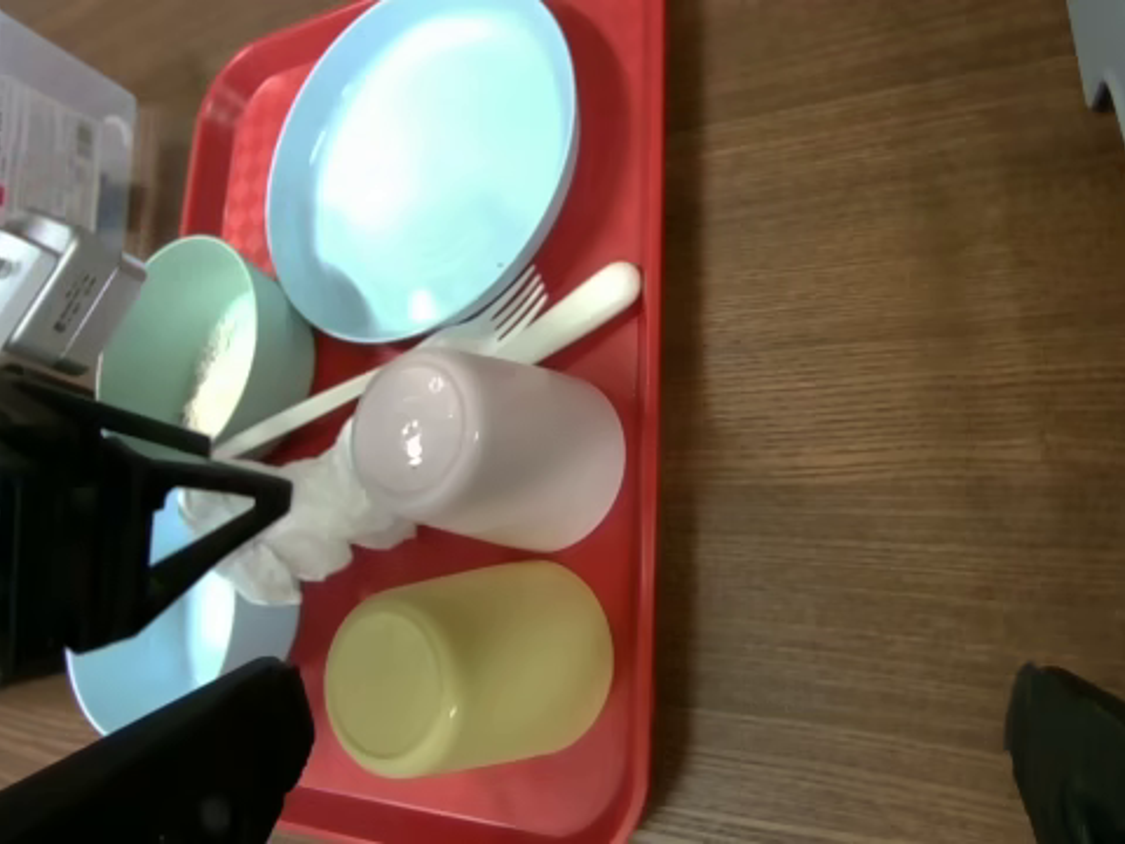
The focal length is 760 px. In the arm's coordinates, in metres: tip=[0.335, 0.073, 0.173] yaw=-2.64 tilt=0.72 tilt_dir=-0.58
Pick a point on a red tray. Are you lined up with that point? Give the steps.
Red tray: at (563, 795)
Going straight down, the gripper lands at: (864, 620)
Error right in the picture: about -0.116 m
Error up in the picture: about -0.070 m
Picture right, in the arm's axes = (cos(yaw), sin(yaw)) = (cos(-2.64), sin(-2.64)) = (-0.877, -0.481)
Picture up, in the arm's axes = (-sin(yaw), cos(yaw)) = (0.481, -0.877)
Move = error right * picture right + error up * picture up = -0.116 * (-0.877, -0.481) + (-0.070) * (0.481, -0.877) = (0.068, 0.117) m
Target = tip + move = (0.335, 0.073) + (0.068, 0.117) = (0.403, 0.190) m
Distance to move = sqrt(0.068^2 + 0.117^2) = 0.135 m
Lined up (within 0.02 m)? 0.135 >= 0.02, so no
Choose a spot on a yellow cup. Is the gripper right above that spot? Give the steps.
Yellow cup: at (469, 659)
Going straight down, the gripper lands at: (864, 620)
Error right in the picture: about -0.106 m
Error up in the picture: about -0.011 m
Picture right, in the arm's axes = (cos(yaw), sin(yaw)) = (cos(-2.64), sin(-2.64)) = (-0.877, -0.481)
Picture up, in the arm's axes = (-sin(yaw), cos(yaw)) = (0.481, -0.877)
Move = error right * picture right + error up * picture up = -0.106 * (-0.877, -0.481) + (-0.011) * (0.481, -0.877) = (0.088, 0.061) m
Target = tip + move = (0.335, 0.073) + (0.088, 0.061) = (0.423, 0.134) m
Distance to move = sqrt(0.088^2 + 0.061^2) = 0.107 m
Lined up (within 0.02 m)? 0.107 >= 0.02, so no
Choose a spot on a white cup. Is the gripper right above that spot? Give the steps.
White cup: at (486, 434)
Going straight down, the gripper lands at: (864, 620)
Error right in the picture: about -0.103 m
Error up in the picture: about 0.058 m
Picture right, in the arm's axes = (cos(yaw), sin(yaw)) = (cos(-2.64), sin(-2.64)) = (-0.877, -0.481)
Picture up, in the arm's axes = (-sin(yaw), cos(yaw)) = (0.481, -0.877)
Move = error right * picture right + error up * picture up = -0.103 * (-0.877, -0.481) + 0.058 * (0.481, -0.877) = (0.118, -0.001) m
Target = tip + move = (0.335, 0.073) + (0.118, -0.001) = (0.453, 0.072) m
Distance to move = sqrt(0.118^2 + (-0.001)^2) = 0.118 m
Lined up (within 0.02 m)? 0.118 >= 0.02, so no
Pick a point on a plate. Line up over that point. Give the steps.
Plate: at (427, 139)
Going straight down, the gripper lands at: (864, 620)
Error right in the picture: about -0.203 m
Error up in the picture: about 0.227 m
Picture right, in the arm's axes = (cos(yaw), sin(yaw)) = (cos(-2.64), sin(-2.64)) = (-0.877, -0.481)
Picture up, in the arm's axes = (-sin(yaw), cos(yaw)) = (0.481, -0.877)
Move = error right * picture right + error up * picture up = -0.203 * (-0.877, -0.481) + 0.227 * (0.481, -0.877) = (0.287, -0.101) m
Target = tip + move = (0.335, 0.073) + (0.287, -0.101) = (0.622, -0.028) m
Distance to move = sqrt(0.287^2 + (-0.101)^2) = 0.304 m
Lined up to begin with (within 0.02 m)? 0.304 >= 0.02, so no
